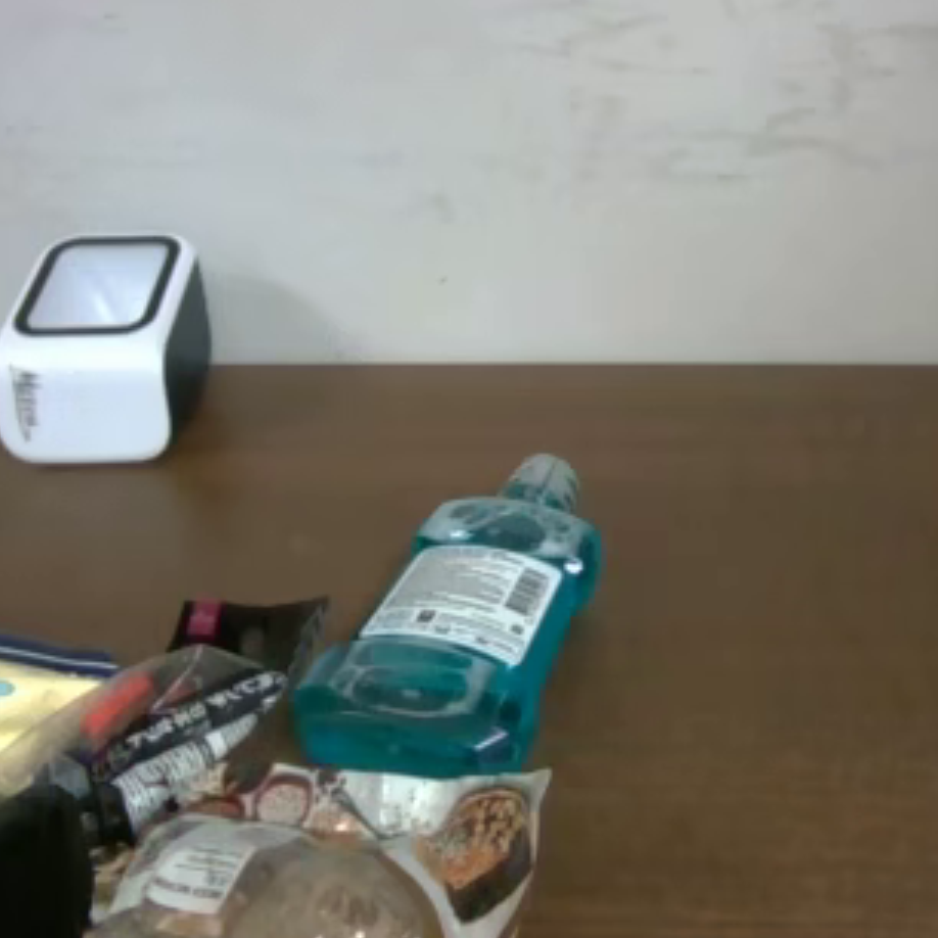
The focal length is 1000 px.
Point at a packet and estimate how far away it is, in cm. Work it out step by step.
Pixel: (314, 905)
Edge pixels: (111, 898), (522, 898)
Apparent size = 522 − 111 = 411 px
Actual size ≈ 10.5 cm
Depth = focal length × actual size ÷ apparent size = 1000 × 10.5 ÷ 411 = 25.5 cm
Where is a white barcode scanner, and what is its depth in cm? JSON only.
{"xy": [96, 372], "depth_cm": 49.6}
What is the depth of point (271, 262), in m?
0.61
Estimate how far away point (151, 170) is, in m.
0.58
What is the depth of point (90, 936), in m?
0.24
